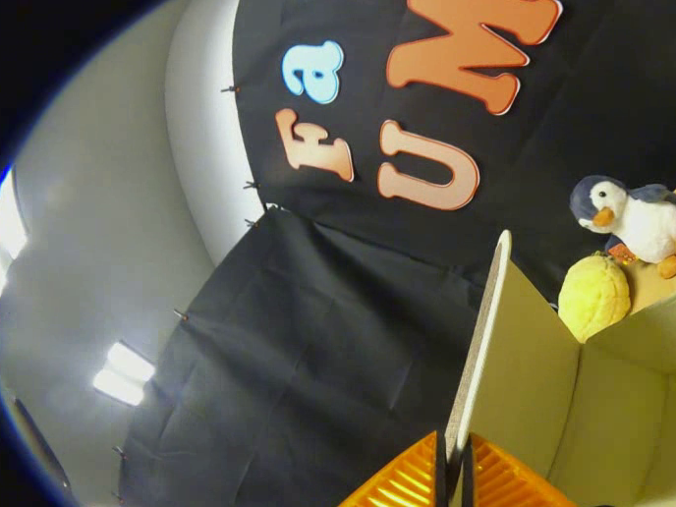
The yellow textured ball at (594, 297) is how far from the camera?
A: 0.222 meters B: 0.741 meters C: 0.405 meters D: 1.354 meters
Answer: C
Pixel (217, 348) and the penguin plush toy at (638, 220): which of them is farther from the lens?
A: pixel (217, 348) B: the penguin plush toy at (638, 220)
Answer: A
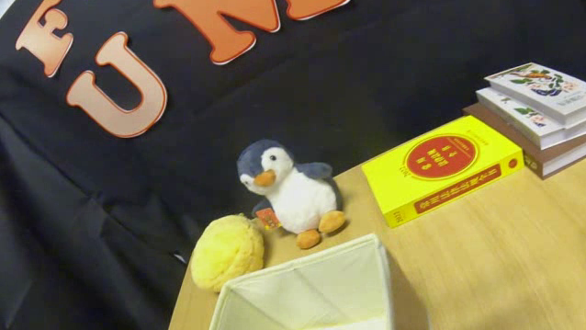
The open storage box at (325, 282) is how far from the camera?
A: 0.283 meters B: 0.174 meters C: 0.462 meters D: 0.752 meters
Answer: A
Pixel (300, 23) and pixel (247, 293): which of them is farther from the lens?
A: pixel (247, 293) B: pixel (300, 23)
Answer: B
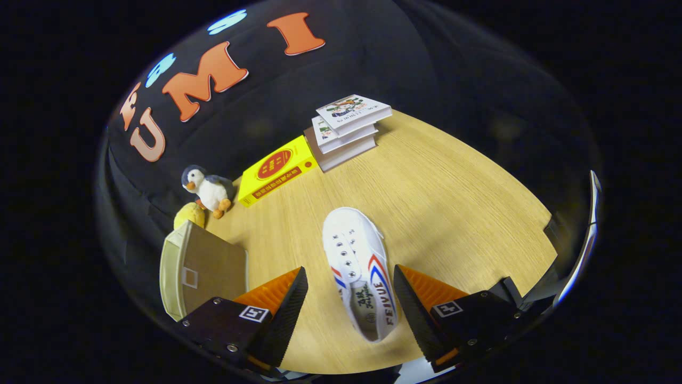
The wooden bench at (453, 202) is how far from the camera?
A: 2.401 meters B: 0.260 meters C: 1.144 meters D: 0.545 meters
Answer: B
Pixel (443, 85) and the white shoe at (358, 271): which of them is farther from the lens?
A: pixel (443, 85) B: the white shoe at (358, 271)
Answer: A
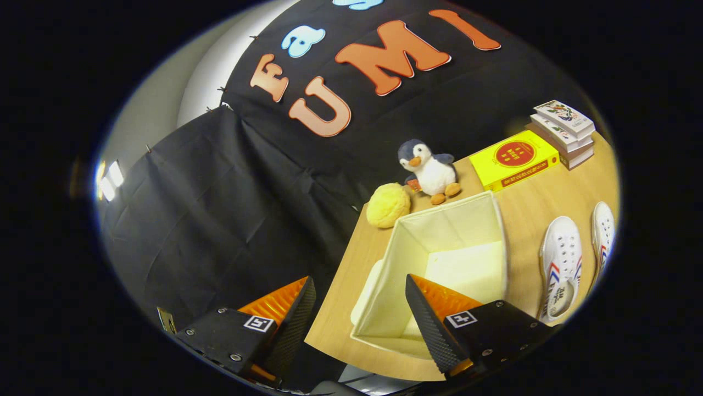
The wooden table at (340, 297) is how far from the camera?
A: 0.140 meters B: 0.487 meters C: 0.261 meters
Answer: B
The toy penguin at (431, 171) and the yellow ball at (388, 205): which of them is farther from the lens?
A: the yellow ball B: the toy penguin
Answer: A
